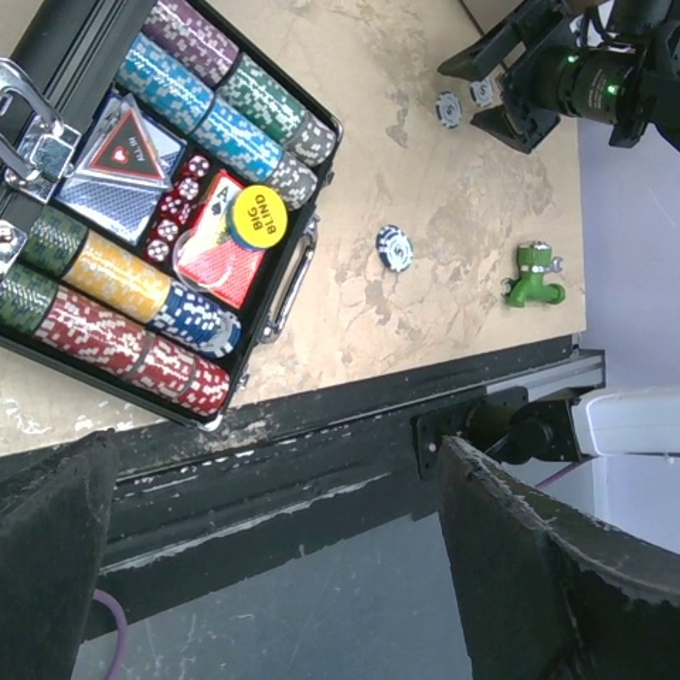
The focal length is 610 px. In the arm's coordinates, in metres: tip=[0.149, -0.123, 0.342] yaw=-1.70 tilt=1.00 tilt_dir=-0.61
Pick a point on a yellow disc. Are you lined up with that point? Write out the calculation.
Yellow disc: at (261, 211)
Spot straight below the gripper: (9, 377)
Error right in the image ≈ 0.179 m
Error up in the image ≈ 0.131 m
Image right, in the arm's axes = (cos(yaw), sin(yaw)) = (cos(-1.70), sin(-1.70)) = (-0.129, -0.992)
Image up, in the arm's axes = (-sin(yaw), cos(yaw)) = (0.992, -0.129)
Move = error right · image right + error up · image up = 0.179 · (-0.129, -0.992) + 0.131 · (0.992, -0.129) = (0.107, -0.194) m
Target = tip + move = (0.149, -0.123) + (0.107, -0.194) = (0.256, -0.317) m
Distance to move = √(0.107² + (-0.194)²) = 0.222 m
Lined up (within 0.02 m)? 0.222 ≥ 0.02, so no
